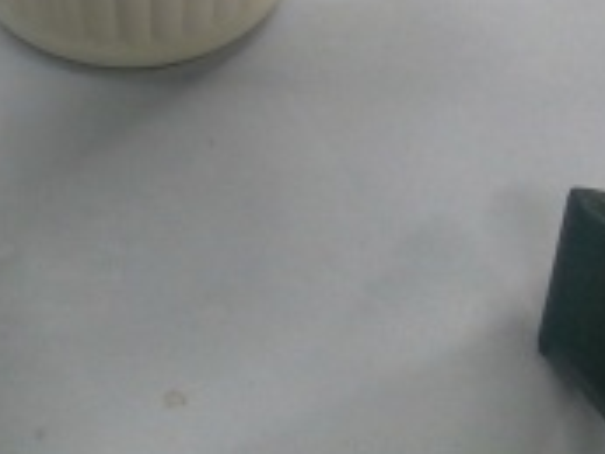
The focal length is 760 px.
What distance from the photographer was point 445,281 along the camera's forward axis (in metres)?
0.112

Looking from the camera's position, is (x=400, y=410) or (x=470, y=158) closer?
(x=400, y=410)

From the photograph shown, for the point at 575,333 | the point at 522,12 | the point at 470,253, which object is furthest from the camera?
the point at 522,12

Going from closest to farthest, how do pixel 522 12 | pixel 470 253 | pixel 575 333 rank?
pixel 575 333, pixel 470 253, pixel 522 12

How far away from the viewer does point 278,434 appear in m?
0.098

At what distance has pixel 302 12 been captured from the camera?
0.431ft

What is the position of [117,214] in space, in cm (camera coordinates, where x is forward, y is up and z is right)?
(10.9, 0.2, -2.7)

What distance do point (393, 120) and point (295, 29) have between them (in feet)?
0.076

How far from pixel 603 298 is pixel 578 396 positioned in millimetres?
23

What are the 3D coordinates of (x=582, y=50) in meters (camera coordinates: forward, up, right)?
(0.135, 0.030, 0.046)

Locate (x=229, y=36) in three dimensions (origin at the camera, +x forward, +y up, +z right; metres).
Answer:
(0.122, 0.031, -0.012)

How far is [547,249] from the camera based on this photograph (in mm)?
116

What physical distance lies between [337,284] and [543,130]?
4.4 cm

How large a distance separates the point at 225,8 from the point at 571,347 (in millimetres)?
68

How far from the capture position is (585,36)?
137mm

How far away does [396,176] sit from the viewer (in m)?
0.119

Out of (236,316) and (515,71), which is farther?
(515,71)

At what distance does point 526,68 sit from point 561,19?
0.53 inches

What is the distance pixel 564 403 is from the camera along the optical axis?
0.106 metres

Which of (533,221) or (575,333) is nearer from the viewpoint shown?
(575,333)

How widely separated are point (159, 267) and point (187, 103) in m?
0.029

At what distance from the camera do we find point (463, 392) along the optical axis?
10.4 cm

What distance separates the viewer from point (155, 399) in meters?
0.098
